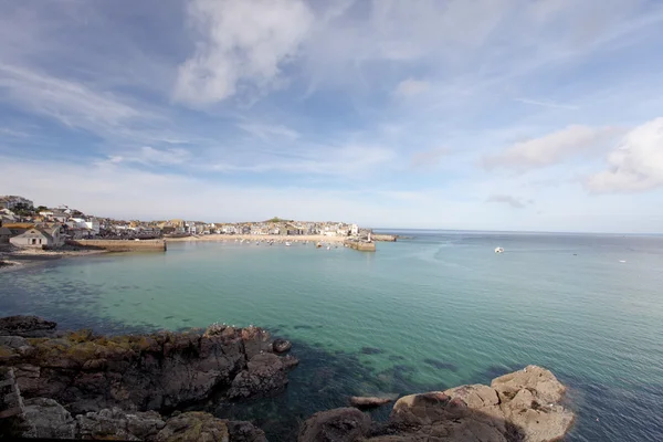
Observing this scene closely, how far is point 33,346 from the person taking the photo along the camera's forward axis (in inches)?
419

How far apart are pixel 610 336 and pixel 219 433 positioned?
2473 cm

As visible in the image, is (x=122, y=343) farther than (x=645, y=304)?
No

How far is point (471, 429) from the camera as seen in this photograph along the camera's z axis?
931 cm

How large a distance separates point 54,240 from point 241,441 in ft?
238

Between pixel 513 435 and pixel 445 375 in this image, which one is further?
pixel 445 375

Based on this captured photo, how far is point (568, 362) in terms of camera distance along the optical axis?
15.7m

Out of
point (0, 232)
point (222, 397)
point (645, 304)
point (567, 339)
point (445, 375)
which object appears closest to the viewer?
point (222, 397)

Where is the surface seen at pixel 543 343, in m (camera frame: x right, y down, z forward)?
(13.25, 7.64, 18.20)

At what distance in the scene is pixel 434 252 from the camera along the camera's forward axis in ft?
261

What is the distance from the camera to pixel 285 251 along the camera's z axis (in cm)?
7756

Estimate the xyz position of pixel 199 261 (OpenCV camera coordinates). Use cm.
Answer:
(-2386, 729, 5253)

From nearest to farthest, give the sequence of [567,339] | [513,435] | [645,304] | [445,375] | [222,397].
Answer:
[513,435] < [222,397] < [445,375] < [567,339] < [645,304]

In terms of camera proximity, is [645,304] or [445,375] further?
[645,304]

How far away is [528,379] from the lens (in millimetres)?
12945

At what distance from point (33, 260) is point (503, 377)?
63.4 meters

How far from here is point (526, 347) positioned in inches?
692

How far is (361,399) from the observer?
457 inches

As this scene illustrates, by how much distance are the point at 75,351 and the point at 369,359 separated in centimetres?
1280

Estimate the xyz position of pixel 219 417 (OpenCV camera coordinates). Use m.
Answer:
(-4.11, 7.19, 10.66)

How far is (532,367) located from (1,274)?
52333mm

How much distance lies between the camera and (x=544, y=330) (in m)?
20.3

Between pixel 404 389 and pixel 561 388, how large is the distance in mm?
6751
